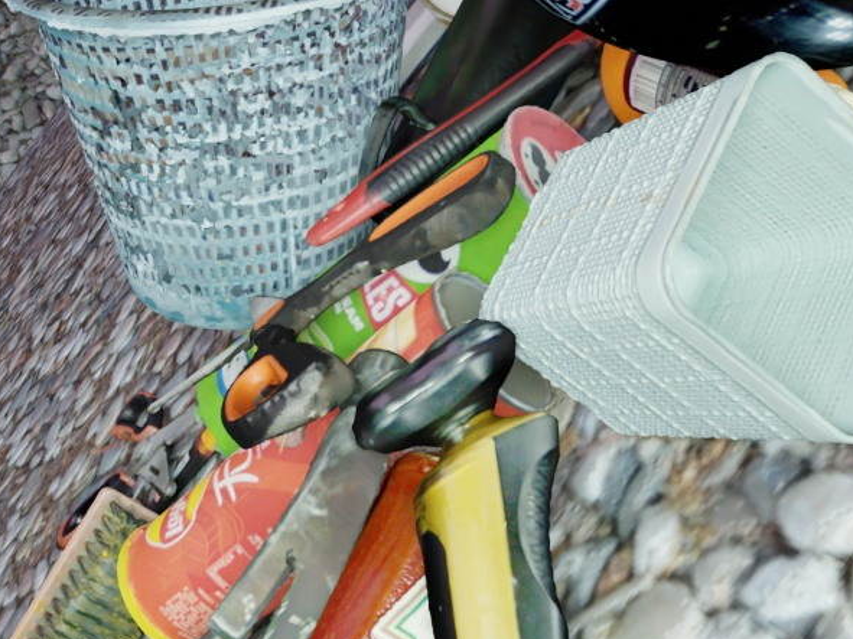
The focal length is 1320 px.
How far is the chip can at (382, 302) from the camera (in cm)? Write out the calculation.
Opposite edges: (206, 439), (575, 129)
Real size parallel to the image plane: about 22.8 cm
Size in the image = sqrt((575 - 206)^2 + (439 - 129)^2) = 482 px
Depth = focal length * real size / size in the image = 1320 * 22.8 / 482 = 62.4 cm
